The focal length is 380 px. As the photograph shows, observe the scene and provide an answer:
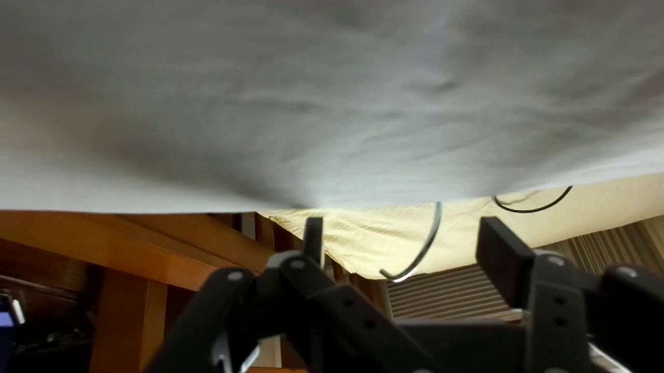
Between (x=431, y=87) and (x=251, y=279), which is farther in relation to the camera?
(x=251, y=279)

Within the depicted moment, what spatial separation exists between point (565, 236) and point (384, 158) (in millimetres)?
814

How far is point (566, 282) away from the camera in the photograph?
0.11m

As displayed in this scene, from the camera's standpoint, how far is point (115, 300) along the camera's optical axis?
1.202 feet

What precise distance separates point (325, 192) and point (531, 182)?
0.215 ft

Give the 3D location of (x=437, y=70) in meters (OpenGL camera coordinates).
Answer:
(0.017, 0.020, -0.064)

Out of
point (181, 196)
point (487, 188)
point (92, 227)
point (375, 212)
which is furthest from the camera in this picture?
point (375, 212)

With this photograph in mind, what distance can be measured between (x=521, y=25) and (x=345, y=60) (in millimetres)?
27

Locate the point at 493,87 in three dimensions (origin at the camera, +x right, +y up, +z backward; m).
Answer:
(0.030, 0.019, -0.071)

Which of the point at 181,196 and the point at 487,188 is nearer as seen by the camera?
the point at 181,196

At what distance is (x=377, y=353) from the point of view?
0.244 ft

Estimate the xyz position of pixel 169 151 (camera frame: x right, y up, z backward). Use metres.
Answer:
(-0.034, 0.008, -0.077)

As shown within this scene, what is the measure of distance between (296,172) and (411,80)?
0.04 m

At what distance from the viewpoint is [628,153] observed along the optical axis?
0.10 metres

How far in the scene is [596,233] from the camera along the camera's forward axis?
0.89 meters

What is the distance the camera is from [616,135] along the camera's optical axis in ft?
0.31

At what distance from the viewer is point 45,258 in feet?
2.32

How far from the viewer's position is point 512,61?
0.213 feet

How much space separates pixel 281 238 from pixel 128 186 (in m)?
0.45

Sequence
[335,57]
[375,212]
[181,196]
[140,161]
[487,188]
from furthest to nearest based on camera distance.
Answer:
[375,212], [487,188], [181,196], [140,161], [335,57]

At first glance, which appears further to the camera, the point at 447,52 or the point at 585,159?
the point at 585,159

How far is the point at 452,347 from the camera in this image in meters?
0.09
